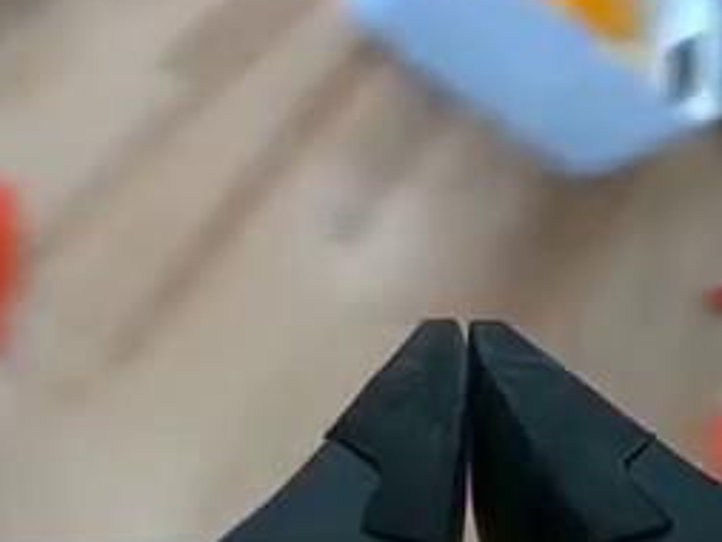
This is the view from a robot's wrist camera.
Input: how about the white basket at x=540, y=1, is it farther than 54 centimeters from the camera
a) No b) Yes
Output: a
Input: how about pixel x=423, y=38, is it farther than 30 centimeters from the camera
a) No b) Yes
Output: b
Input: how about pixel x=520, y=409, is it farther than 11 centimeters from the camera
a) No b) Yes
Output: a
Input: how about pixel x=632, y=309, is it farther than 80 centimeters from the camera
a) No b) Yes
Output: a
